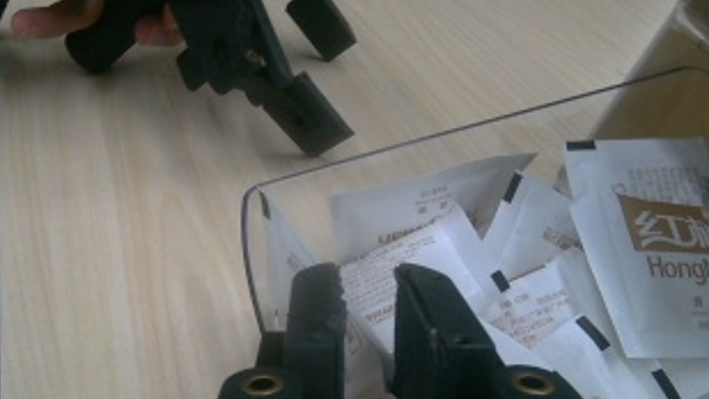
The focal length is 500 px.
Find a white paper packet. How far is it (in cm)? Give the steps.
Location: (379, 212)
Edge pixels: (337, 228), (502, 190)
Size in the image = sqrt((502 - 337)^2 + (228 - 190)^2) = 169 px
True size ≈ 5.5 cm
Depth = focal length * true size / size in the image = 500 * 5.5 / 169 = 16.3 cm
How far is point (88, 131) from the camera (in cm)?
22.8
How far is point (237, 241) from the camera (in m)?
0.202
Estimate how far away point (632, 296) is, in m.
0.131
